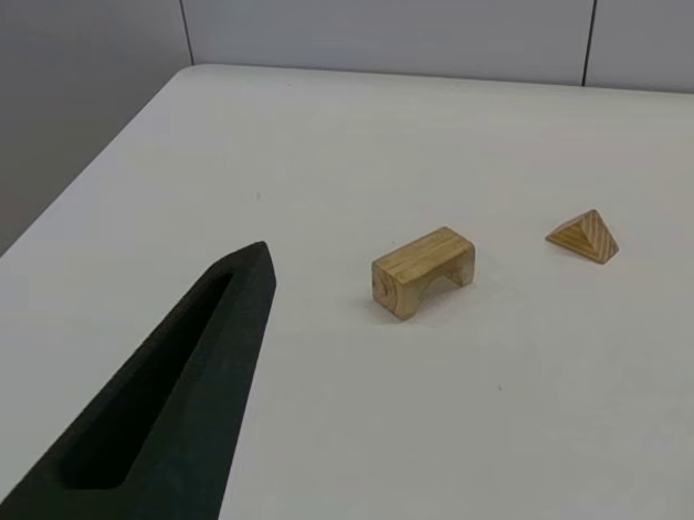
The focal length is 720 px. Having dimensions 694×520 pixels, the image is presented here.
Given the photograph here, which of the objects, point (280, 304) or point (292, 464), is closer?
point (292, 464)

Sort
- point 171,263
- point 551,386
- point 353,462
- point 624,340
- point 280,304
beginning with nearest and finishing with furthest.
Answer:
1. point 353,462
2. point 551,386
3. point 624,340
4. point 280,304
5. point 171,263

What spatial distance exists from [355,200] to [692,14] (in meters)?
0.382

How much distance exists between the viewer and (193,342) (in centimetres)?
10.6

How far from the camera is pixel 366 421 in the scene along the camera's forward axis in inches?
14.57

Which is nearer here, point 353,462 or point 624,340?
point 353,462

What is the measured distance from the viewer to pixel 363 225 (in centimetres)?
51.3

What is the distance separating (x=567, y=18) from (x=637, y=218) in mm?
257

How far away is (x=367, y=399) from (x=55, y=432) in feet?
0.498

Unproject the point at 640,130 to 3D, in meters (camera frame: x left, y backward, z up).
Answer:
(-0.264, -0.613, 0.118)

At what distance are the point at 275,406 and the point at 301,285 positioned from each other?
101mm

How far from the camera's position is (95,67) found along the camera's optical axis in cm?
80.5

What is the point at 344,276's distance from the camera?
0.469 metres

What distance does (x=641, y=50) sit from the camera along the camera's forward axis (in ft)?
2.186

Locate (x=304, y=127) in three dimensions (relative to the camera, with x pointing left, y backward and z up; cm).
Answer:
(3.3, -64.3, 11.4)

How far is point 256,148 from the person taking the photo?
0.612 metres

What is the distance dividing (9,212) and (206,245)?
1.782 ft

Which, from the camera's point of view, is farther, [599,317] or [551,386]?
[599,317]

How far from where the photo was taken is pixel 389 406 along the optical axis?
1.233 feet

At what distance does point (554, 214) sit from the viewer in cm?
51.4

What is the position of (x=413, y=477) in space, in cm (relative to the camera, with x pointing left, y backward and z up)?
(-3.2, -33.9, -10.5)

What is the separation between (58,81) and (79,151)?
8.4cm

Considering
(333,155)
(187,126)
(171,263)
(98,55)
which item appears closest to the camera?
(171,263)
